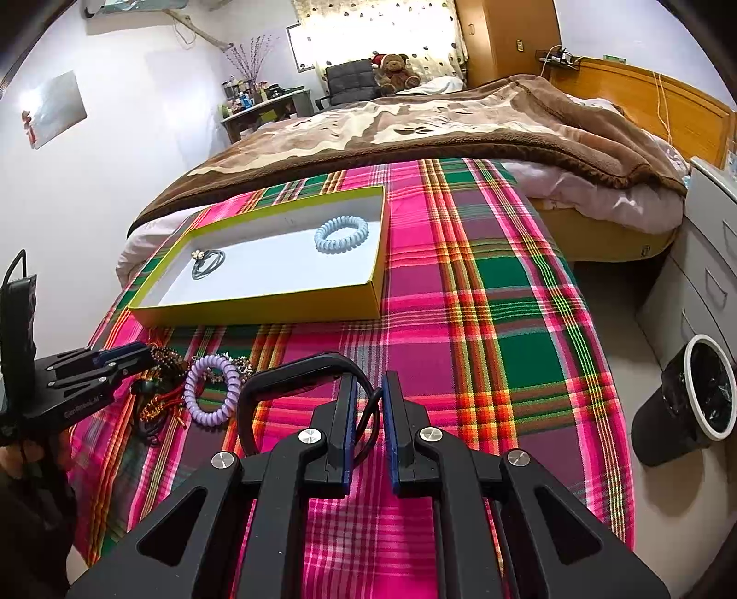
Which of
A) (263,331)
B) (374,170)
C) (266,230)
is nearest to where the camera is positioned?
(263,331)

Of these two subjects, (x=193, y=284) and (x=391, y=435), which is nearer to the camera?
(x=391, y=435)

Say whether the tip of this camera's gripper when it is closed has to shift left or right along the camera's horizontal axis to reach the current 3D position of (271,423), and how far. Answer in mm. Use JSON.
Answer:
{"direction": "left", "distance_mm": 58}

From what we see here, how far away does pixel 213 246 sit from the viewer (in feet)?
1.10

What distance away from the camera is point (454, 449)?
0.07 meters

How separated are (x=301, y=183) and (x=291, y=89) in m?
2.41

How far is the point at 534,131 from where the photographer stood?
66.5 centimetres

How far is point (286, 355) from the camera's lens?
189mm

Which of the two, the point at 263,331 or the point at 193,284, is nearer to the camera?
the point at 263,331

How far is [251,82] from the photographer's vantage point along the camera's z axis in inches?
73.72

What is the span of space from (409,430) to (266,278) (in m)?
0.21

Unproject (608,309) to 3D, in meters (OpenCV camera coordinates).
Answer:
(0.656, 0.001, 0.563)

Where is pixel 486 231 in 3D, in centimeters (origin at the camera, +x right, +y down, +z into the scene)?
(10.9, -7.1, 23.5)

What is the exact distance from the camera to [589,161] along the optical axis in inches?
15.56

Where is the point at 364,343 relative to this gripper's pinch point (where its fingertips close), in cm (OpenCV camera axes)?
(-0.3, -1.5, 5.4)

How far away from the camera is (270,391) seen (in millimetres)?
115

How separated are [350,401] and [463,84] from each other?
2585 mm

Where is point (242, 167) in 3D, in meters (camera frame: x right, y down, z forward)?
(-0.407, -0.465, 0.784)

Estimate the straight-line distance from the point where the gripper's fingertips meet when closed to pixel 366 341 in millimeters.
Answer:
57

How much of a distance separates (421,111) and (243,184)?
0.90 meters

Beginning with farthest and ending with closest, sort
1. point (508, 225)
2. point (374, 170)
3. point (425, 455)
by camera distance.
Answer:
point (374, 170) > point (508, 225) > point (425, 455)

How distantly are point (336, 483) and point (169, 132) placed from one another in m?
2.28

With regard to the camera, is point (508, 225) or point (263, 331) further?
point (508, 225)

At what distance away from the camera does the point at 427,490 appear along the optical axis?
0.06 m

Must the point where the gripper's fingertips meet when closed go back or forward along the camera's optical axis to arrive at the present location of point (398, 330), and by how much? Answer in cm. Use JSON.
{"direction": "forward", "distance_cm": 5.6}

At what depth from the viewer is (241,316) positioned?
0.21 meters

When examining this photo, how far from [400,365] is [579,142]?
2.783 ft
